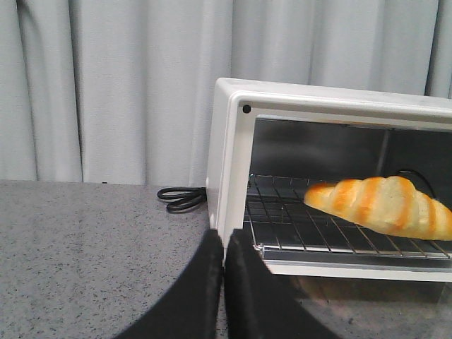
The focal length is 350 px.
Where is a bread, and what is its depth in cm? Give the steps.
Location: (386, 205)
Edge pixels: (376, 231), (383, 178)
Span in the image = sqrt((383 - 376)^2 + (231 - 178)^2) = 53 px
Actual span ≈ 5.7 cm
Distance from the camera = focal length * actual span / span in the image = 350 * 5.7 / 53 = 37.6 cm
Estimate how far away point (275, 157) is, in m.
0.601
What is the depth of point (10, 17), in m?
0.533
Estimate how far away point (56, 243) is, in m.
0.430
